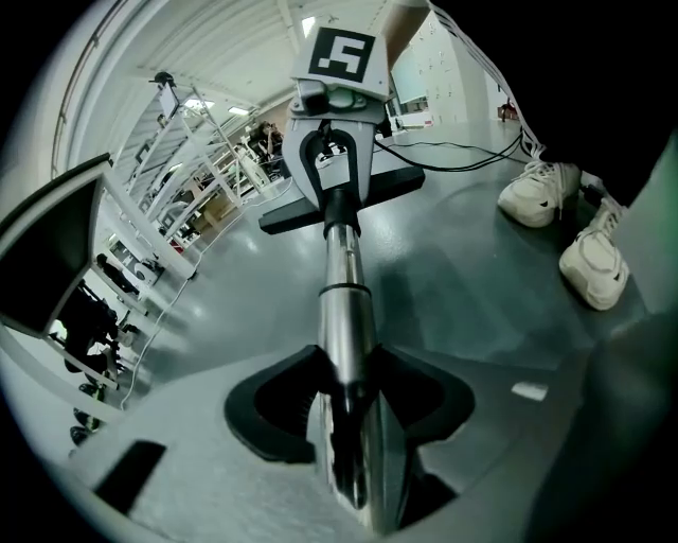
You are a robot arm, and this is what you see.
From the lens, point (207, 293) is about 469 mm away.
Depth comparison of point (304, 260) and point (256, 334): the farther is point (304, 260).
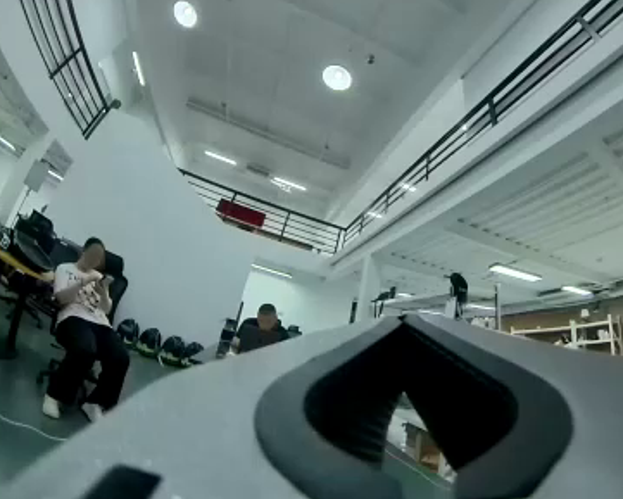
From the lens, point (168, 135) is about 7282 mm away.
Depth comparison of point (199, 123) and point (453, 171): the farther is point (199, 123).
